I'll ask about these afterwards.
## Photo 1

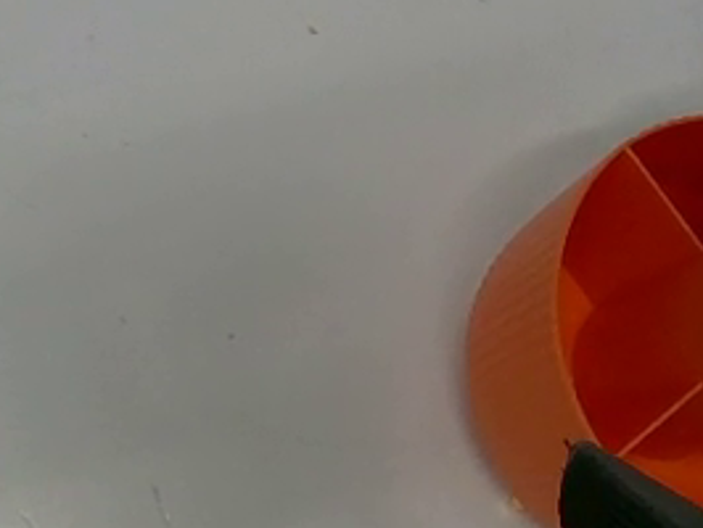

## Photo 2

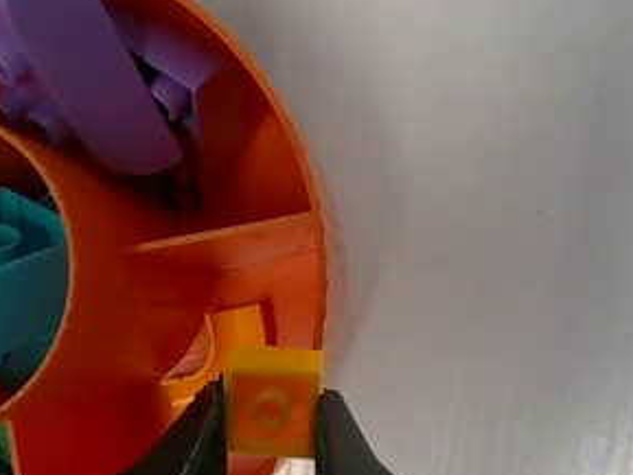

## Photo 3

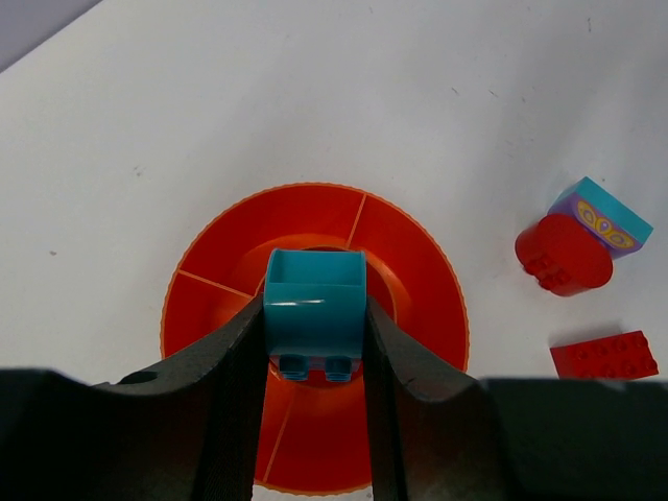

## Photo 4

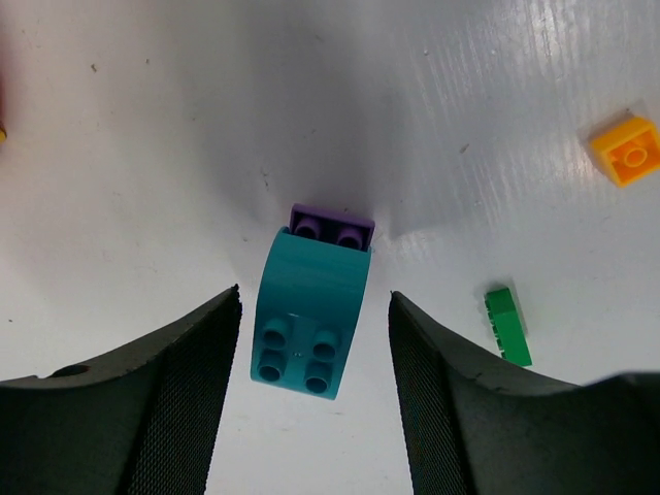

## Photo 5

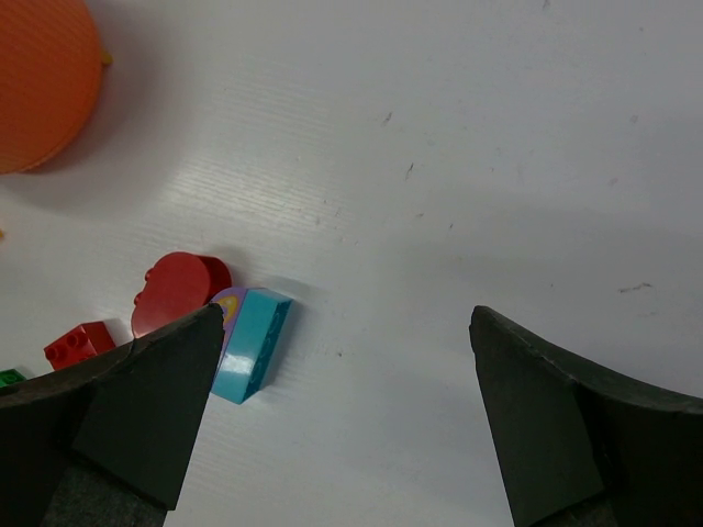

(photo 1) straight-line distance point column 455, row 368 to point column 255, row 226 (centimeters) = 9.6
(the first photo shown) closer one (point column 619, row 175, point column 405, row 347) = point column 619, row 175
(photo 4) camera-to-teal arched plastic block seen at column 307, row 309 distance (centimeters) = 12.7
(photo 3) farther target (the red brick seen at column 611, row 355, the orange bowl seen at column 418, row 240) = red brick
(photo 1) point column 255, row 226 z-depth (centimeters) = 40.4
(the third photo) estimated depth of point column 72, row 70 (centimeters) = 32.9
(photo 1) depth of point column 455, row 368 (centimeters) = 40.2
